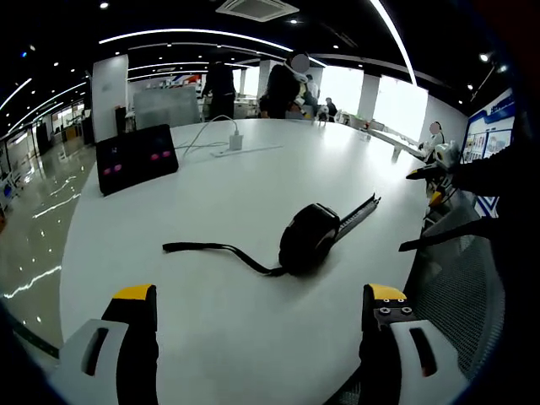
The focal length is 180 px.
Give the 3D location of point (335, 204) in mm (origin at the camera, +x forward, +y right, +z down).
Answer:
(388, 157, -4)

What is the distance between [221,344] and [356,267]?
8.71 inches

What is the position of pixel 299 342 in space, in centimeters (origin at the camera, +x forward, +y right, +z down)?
(15.2, 3.6, 14.9)

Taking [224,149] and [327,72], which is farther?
[327,72]

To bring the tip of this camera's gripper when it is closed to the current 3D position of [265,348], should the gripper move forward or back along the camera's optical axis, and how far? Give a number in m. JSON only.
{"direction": "forward", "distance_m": 0.028}

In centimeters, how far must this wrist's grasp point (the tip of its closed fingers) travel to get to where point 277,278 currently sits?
11.3

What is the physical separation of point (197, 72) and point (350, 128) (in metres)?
6.31

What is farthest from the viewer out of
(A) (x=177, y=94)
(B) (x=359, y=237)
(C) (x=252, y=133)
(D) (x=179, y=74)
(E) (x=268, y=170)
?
(D) (x=179, y=74)

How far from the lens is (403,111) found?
3.54 meters

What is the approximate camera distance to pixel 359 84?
4.20 m

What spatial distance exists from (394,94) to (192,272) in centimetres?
618.6

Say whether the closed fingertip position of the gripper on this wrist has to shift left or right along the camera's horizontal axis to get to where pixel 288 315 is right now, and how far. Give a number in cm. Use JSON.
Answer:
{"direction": "right", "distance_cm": 2.2}

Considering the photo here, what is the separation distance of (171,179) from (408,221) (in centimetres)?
62.6

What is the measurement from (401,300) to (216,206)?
1.049 ft

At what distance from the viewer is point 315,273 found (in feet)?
0.77

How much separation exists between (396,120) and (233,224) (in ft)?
19.26

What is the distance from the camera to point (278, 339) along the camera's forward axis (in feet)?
0.51

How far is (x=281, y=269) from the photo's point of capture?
0.23 meters

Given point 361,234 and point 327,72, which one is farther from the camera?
point 327,72

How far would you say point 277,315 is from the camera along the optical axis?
17.9 centimetres

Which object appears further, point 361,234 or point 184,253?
point 361,234

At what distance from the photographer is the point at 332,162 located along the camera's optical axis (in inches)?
24.41

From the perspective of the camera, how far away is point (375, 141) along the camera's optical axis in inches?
53.22

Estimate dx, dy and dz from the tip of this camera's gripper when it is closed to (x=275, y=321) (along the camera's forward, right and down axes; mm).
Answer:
(56, 7, 72)

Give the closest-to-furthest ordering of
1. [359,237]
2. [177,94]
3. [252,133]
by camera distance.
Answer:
[359,237], [252,133], [177,94]

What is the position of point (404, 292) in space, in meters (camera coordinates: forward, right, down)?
(0.203, 0.227, 0.142)

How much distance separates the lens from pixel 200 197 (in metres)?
0.35
